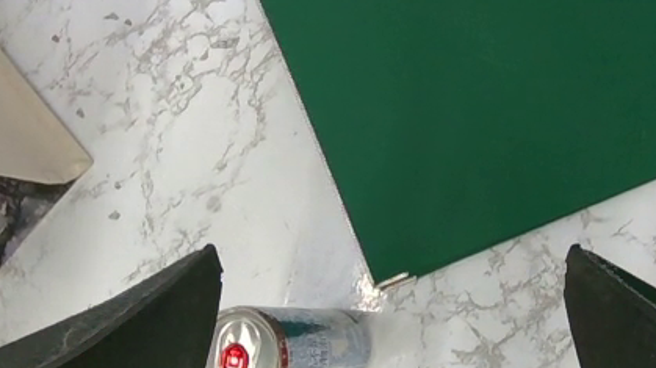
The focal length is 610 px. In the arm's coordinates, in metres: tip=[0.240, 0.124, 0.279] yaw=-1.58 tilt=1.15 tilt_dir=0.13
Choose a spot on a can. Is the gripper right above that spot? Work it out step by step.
Can: at (293, 354)
Spot straight below the gripper: (513, 315)
Offset right in the image ≈ -0.096 m
Offset up in the image ≈ -0.022 m
Image right, in the arm's axes = (cos(yaw), sin(yaw)) = (cos(-1.58), sin(-1.58)) = (-0.009, -1.000)
Image up, in the arm's axes = (-sin(yaw), cos(yaw)) = (1.000, -0.009)
Move = offset right × image right + offset up × image up = -0.096 × (-0.009, -1.000) + (-0.022) × (1.000, -0.009) = (-0.021, 0.096) m
Target = tip + move = (0.240, 0.124) + (-0.021, 0.096) = (0.219, 0.220) m
Distance to move = √((-0.021)² + 0.096²) = 0.098 m
Lined up (within 0.02 m)? 0.098 ≥ 0.02, so no
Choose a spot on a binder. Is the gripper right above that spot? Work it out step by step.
Binder: at (540, 22)
Spot straight below the gripper: (513, 315)
Offset right in the image ≈ 0.032 m
Offset up in the image ≈ 0.183 m
Image right, in the arm's axes = (cos(yaw), sin(yaw)) = (cos(-1.58), sin(-1.58)) = (-0.009, -1.000)
Image up, in the arm's axes = (-sin(yaw), cos(yaw)) = (1.000, -0.009)
Move = offset right × image right + offset up × image up = 0.032 × (-0.009, -1.000) + 0.183 × (1.000, -0.009) = (0.183, -0.034) m
Target = tip + move = (0.240, 0.124) + (0.183, -0.034) = (0.423, 0.090) m
Distance to move = √(0.183² + (-0.034)²) = 0.186 m
Lined up (within 0.02 m)? 0.186 ≥ 0.02, so no
